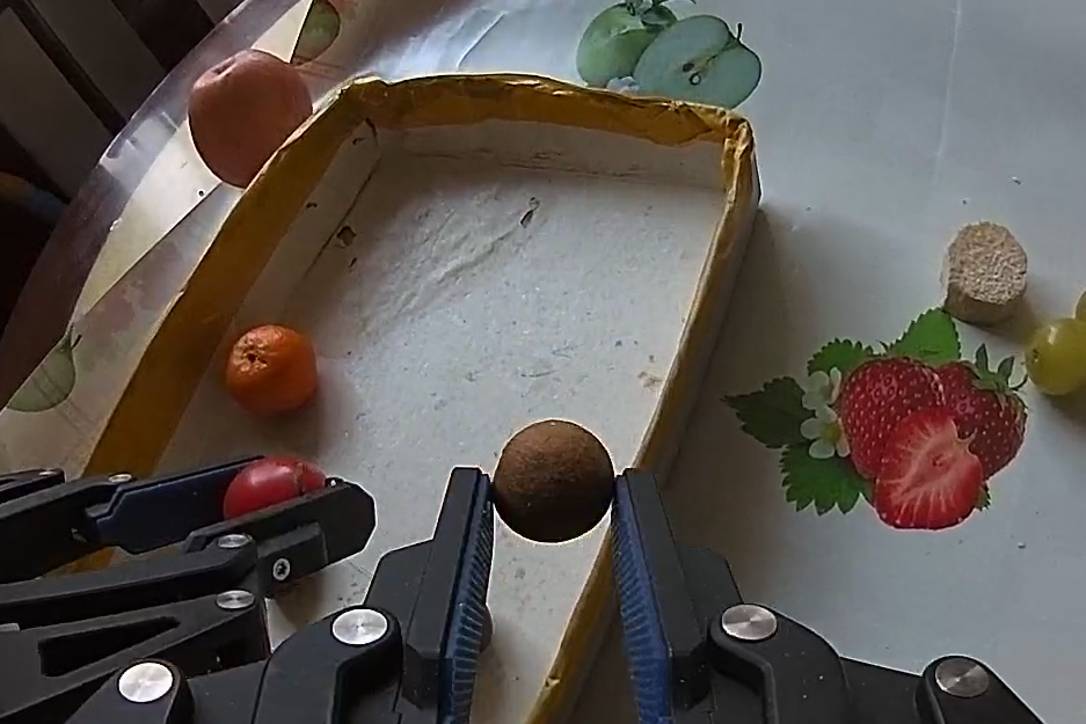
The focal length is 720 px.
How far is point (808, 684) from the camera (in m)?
0.065
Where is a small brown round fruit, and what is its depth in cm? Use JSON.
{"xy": [549, 483], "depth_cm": 11.7}
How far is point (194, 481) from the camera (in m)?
0.175
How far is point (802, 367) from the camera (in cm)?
21.7
